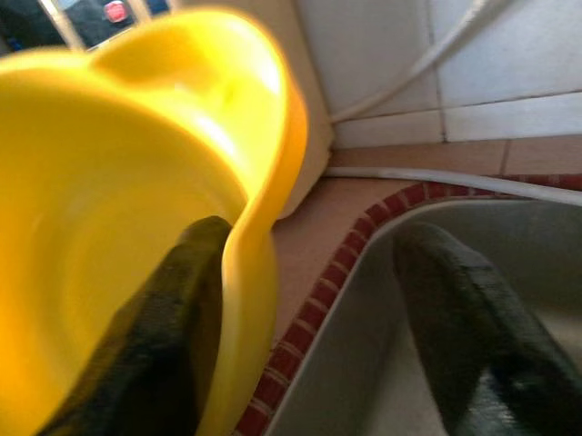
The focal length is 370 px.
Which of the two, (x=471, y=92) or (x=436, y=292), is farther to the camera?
(x=471, y=92)

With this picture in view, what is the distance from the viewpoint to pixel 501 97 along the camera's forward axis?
32.1cm

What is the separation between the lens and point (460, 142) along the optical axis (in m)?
0.360

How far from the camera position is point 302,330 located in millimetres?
253

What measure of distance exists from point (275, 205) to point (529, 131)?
1.113ft

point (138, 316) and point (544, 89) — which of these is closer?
point (138, 316)

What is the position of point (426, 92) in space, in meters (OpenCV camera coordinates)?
(0.133, -0.115, 0.350)

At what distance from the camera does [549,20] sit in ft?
0.901

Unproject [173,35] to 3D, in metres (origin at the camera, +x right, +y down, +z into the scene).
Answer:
(-0.027, -0.040, 0.083)

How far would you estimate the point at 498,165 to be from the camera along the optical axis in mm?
313

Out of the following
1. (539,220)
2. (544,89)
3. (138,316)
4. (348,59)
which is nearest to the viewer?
(138,316)

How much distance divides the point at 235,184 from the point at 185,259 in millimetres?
29

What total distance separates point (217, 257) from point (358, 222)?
25.4 cm

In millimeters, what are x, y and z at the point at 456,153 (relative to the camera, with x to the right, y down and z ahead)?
(160, -56, 349)

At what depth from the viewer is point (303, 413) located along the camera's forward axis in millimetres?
237

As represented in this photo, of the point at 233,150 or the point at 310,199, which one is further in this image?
the point at 310,199

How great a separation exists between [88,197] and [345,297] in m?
0.206

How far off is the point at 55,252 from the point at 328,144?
12.00 inches

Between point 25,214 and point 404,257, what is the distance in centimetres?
12.0

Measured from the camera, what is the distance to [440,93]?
34.5 cm

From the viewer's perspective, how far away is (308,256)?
12.06 inches

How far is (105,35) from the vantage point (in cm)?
27.3

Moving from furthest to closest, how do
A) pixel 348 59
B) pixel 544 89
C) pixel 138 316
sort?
pixel 348 59 > pixel 544 89 > pixel 138 316
